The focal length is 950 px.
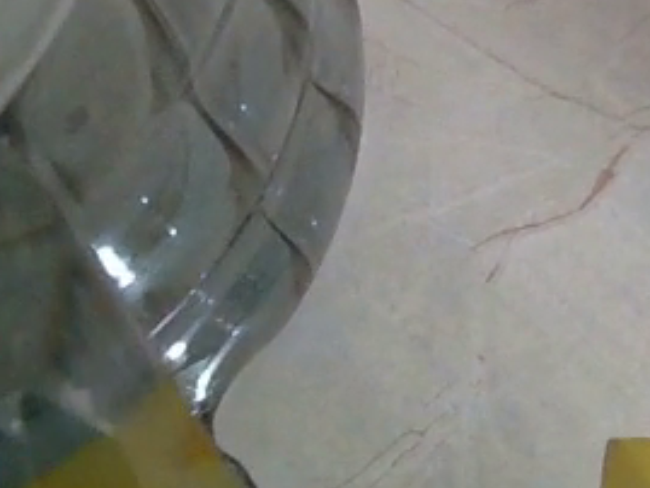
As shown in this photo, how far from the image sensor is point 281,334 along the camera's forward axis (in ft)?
0.429

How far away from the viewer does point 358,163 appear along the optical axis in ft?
0.449

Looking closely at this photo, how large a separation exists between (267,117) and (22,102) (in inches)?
1.17

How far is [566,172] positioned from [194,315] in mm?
62

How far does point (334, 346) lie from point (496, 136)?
39 mm

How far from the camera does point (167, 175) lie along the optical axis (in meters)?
0.104

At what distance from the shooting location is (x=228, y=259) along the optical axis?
11.1cm

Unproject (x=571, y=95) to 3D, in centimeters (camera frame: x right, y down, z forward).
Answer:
(3.8, -2.3, 14.2)

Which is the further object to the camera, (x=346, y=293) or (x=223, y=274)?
(x=346, y=293)

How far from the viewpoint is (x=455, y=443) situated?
0.129m

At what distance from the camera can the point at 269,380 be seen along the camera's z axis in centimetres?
12.9

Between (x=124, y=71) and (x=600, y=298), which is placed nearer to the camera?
(x=124, y=71)

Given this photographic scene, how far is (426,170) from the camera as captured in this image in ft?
0.451

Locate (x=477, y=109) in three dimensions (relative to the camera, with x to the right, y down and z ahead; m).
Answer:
(0.023, -0.020, 0.140)

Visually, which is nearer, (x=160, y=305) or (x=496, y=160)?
(x=160, y=305)

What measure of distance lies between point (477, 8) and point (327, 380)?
61 millimetres

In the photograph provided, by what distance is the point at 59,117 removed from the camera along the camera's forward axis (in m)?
0.096

